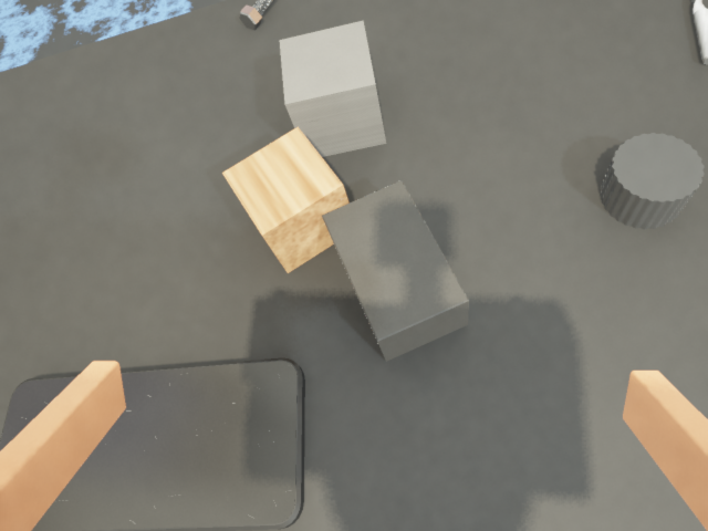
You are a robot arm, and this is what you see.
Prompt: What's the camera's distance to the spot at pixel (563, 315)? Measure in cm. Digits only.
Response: 24

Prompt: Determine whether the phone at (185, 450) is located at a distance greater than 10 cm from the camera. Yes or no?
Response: Yes

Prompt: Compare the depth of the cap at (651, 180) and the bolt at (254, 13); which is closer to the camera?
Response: cap

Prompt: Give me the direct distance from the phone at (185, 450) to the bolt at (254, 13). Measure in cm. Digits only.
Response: 27

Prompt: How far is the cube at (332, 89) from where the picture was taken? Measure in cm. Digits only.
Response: 26

